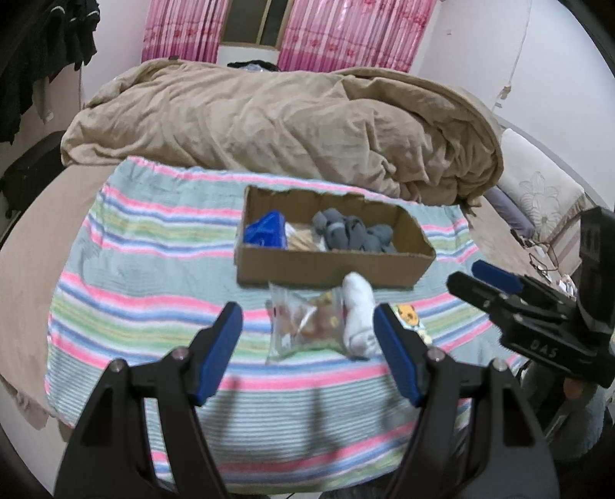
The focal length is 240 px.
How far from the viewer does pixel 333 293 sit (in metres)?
0.263

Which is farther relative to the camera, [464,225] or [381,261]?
[464,225]

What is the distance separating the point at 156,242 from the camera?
0.293 meters

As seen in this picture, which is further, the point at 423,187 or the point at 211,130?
the point at 423,187

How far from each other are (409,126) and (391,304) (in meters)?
0.406

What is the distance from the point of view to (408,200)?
557 millimetres

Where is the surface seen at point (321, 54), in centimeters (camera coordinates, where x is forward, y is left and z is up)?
(193.6, -17.9, 214.2)

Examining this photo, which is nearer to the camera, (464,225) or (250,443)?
(250,443)

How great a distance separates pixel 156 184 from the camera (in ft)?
1.081

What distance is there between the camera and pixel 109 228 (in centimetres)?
26.1

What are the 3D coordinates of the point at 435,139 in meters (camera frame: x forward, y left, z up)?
(0.468, -0.318, 0.267)

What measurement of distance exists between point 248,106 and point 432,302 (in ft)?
1.775

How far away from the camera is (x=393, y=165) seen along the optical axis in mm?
499

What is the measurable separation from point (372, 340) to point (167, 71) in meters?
0.848

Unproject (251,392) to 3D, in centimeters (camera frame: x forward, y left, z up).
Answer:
(18.5, 5.0, -13.3)

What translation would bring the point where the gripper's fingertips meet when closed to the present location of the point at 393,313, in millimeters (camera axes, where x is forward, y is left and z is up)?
(-26, -42, 4)

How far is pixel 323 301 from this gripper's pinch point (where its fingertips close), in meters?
0.126

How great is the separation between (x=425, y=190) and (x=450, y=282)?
0.486 m

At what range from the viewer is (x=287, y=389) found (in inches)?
7.70

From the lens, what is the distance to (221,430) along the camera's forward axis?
0.498ft

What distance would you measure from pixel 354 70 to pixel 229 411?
766mm

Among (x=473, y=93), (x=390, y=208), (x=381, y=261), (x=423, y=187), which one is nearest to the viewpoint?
(x=381, y=261)

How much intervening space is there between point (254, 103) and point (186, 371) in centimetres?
55.7

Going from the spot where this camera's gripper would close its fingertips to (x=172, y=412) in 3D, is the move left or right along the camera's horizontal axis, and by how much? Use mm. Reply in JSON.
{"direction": "left", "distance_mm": 38}

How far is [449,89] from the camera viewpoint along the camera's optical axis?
1.223ft

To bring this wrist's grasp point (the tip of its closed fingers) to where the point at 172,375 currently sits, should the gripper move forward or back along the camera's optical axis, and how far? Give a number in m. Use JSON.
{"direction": "back", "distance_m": 0.069}

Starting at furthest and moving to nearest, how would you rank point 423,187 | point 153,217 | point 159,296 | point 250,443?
point 423,187, point 153,217, point 159,296, point 250,443
